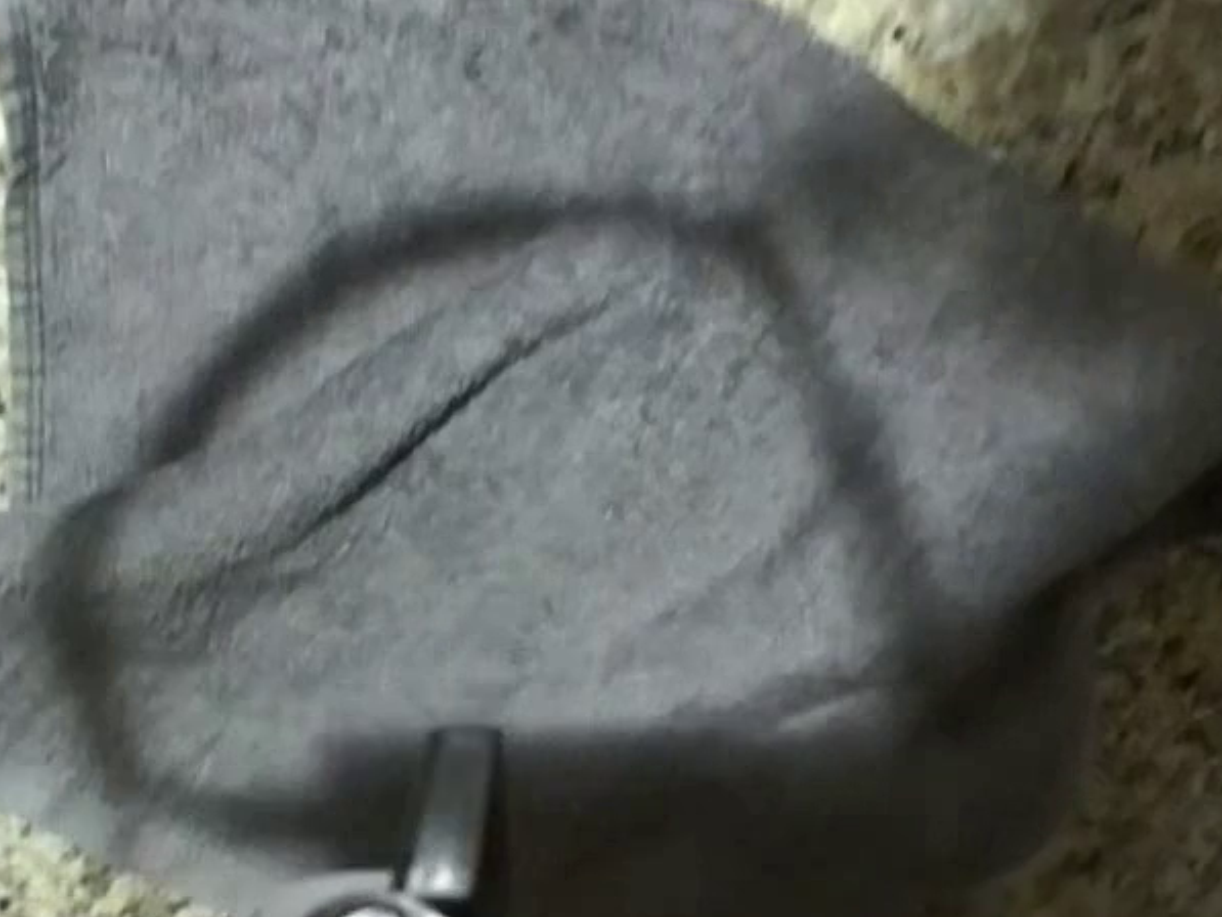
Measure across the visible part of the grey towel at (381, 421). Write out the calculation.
Actual size ≈ 34.1 cm
Edge pixels: (11, 219), (1062, 793)
Size in the image = √((1062 − 11)² + (793 − 219)²) = 1198 px
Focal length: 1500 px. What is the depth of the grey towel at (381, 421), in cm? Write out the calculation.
Distance from the camera = focal length × actual size ÷ size in the image = 1500 × 34.1 ÷ 1198 = 42.7 cm
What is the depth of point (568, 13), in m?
0.385
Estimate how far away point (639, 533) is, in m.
0.433
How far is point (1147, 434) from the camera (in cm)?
41.8
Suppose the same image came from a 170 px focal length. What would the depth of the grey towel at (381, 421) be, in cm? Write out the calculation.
Distance from the camera = focal length × actual size ÷ size in the image = 170 × 34.1 ÷ 1198 = 4.8 cm
